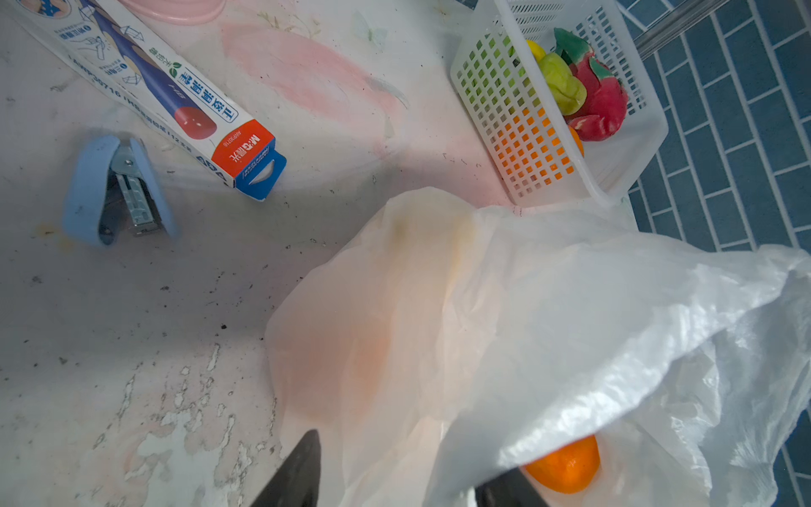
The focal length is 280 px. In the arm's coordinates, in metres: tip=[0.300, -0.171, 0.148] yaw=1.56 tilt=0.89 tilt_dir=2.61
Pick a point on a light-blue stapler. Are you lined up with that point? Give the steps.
Light-blue stapler: at (115, 191)
Spot straight below the gripper: (300, 391)
Gap right in the image ≈ -0.122 m
Gap up in the image ≈ 0.116 m
Image right, in the arm's axes = (cos(yaw), sin(yaw)) = (cos(1.56), sin(1.56)) = (0.011, 1.000)
Image up, in the arm's axes = (-sin(yaw), cos(yaw)) = (-1.000, 0.011)
Move = gap right · image right + gap up · image up = -0.122 · (0.011, 1.000) + 0.116 · (-1.000, 0.011) = (-0.117, -0.121) m
Target = tip + move = (0.300, -0.171) + (-0.117, -0.121) = (0.183, -0.292) m
Length of the move = √((-0.117)² + (-0.121)²) = 0.168 m
Lined up (within 0.02 m)? 0.168 ≥ 0.02, so no
